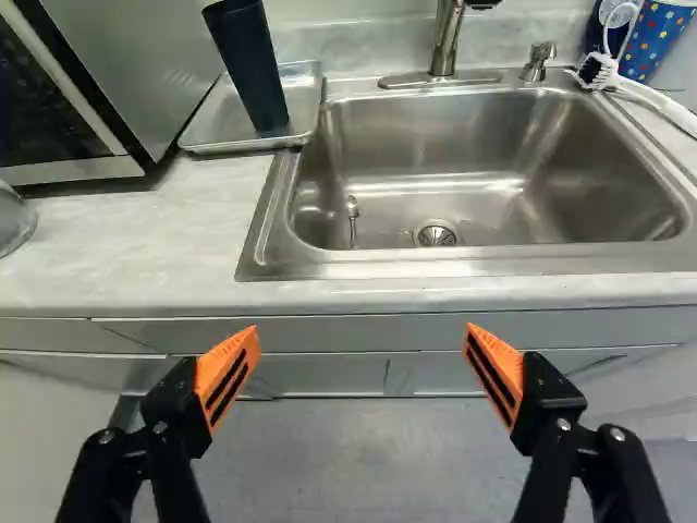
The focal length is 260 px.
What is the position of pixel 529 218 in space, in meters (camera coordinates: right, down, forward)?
(0.393, -0.121, 0.594)

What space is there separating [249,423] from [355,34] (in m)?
1.210

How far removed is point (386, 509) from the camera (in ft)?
2.662

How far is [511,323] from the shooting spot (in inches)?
12.50

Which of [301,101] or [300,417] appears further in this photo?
[300,417]

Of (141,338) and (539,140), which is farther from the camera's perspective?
(539,140)

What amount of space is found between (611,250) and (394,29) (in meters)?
0.594

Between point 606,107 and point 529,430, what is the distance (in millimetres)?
638

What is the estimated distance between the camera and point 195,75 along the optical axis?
1.608 feet

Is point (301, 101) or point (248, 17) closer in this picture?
point (248, 17)

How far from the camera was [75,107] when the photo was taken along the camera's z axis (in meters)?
0.298

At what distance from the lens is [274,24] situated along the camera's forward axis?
55.6 cm

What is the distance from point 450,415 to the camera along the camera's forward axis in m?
0.948

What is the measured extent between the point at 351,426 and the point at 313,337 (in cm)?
74.6

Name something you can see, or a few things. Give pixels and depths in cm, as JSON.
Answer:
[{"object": "cup", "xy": [254, 67], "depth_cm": 40.0}, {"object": "counter", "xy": [135, 245], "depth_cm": 34.9}, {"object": "tray", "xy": [220, 123], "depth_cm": 48.7}]

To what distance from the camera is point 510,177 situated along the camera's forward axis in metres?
0.649

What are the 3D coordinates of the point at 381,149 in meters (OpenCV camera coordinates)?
(0.055, -0.290, 0.622)

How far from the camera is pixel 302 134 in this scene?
0.420 metres
